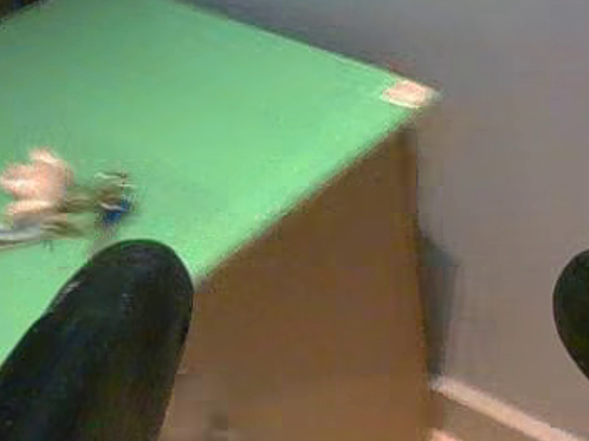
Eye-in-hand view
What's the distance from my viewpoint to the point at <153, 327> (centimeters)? Around 8.7 cm.
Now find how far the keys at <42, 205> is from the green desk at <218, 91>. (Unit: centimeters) Looks like 14.0 cm.
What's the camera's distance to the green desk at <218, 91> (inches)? Its depth is about 18.4 in.
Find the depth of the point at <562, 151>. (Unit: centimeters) 45.0 cm from the camera.
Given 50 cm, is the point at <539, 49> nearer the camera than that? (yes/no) Yes
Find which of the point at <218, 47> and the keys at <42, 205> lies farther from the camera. The point at <218, 47>.
